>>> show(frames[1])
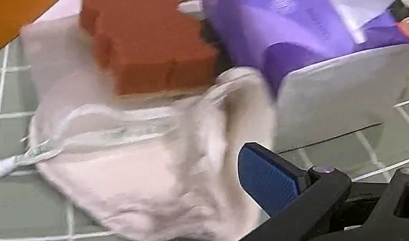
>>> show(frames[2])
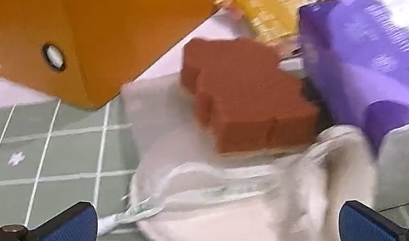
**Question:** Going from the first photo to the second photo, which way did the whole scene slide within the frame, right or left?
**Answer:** Right.

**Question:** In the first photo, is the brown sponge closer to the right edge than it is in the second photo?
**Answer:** No.

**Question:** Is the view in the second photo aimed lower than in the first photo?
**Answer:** No.

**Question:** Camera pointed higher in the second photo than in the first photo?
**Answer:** Yes.

